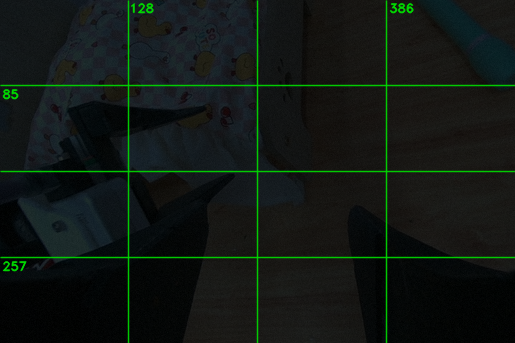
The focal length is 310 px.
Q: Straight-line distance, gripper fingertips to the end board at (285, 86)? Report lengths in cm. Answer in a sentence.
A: The distance from the fingertips to the end board at (285, 86) is 26.8 centimetres.
